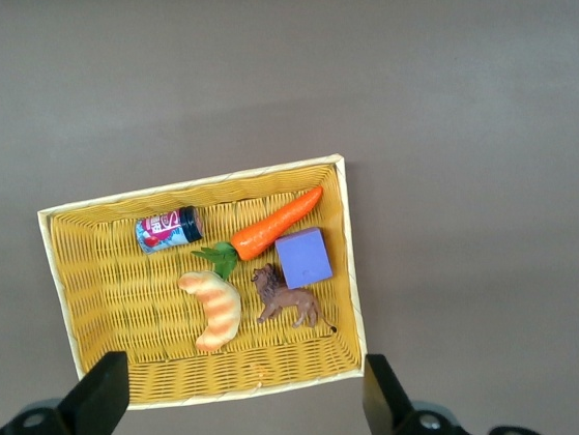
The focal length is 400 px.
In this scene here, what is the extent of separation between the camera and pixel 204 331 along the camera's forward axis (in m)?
0.56

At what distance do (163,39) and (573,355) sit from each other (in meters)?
0.74

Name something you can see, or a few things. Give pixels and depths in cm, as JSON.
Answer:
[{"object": "purple block", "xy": [305, 257], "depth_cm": 50.7}, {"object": "carrot", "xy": [274, 225], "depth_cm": 52.7}, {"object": "yellow basket", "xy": [108, 309], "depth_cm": 57.1}, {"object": "striped croissant toy", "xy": [213, 311], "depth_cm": 53.5}, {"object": "small can", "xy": [168, 229], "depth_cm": 51.1}]

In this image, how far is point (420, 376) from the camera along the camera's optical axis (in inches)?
23.48

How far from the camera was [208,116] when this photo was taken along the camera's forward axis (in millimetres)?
543

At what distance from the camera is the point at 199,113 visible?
1.780 ft

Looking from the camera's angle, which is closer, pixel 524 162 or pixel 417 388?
pixel 524 162

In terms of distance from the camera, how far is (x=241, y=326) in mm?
574

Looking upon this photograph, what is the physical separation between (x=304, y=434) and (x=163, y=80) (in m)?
0.55

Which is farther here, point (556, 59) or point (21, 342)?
point (21, 342)

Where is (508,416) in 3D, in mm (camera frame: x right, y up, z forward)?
(328, -299, 607)

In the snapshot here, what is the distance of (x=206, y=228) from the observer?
1.832 feet

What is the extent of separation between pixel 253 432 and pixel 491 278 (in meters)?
0.42

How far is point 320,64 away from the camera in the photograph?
0.54 m

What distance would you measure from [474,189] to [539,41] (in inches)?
8.27

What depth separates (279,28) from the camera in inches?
20.88

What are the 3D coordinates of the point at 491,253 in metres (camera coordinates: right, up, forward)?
(0.286, -0.051, 0.576)
